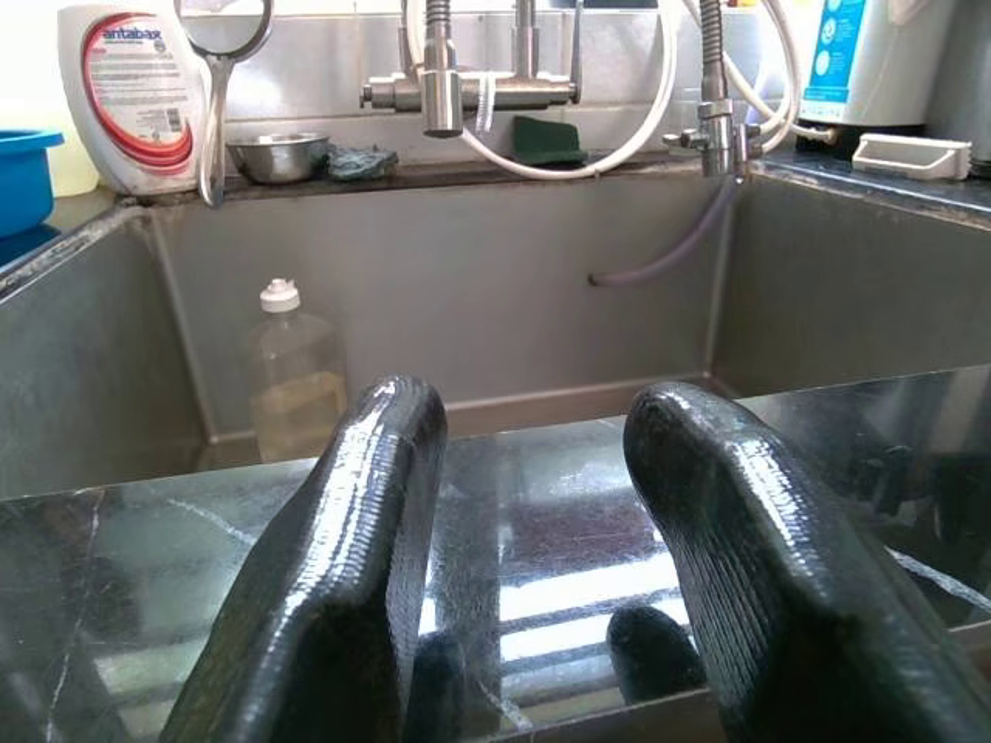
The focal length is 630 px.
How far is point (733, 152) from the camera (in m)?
0.447
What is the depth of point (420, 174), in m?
0.537
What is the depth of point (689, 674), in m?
0.090
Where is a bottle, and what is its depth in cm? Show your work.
Pixel: (298, 362)
Opposite edges: (253, 370), (342, 370)
Apparent size = 342 - 253 = 89 px
Actual size ≈ 7.2 cm
Distance from the camera = focal length · actual size / apparent size = 630 · 7.2 / 89 = 51.0 cm
